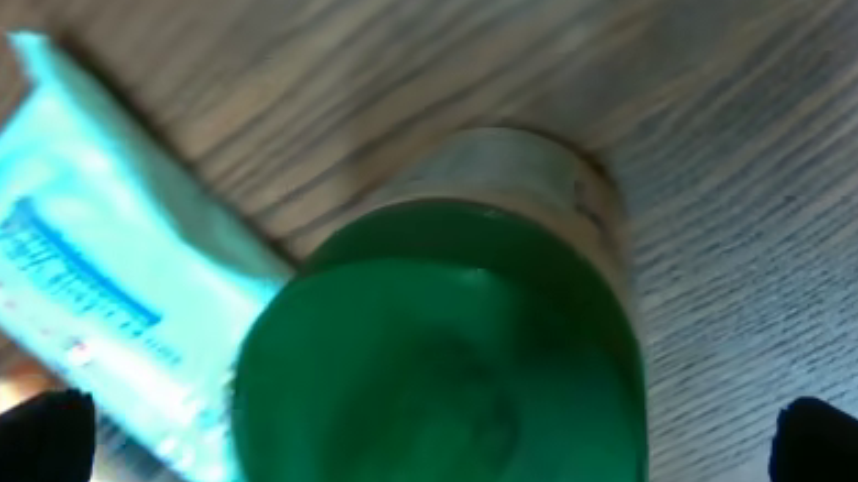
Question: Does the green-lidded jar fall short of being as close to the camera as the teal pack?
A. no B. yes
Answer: A

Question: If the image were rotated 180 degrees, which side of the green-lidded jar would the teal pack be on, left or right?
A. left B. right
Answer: B

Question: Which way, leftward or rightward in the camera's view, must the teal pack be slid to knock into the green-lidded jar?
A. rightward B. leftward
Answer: A

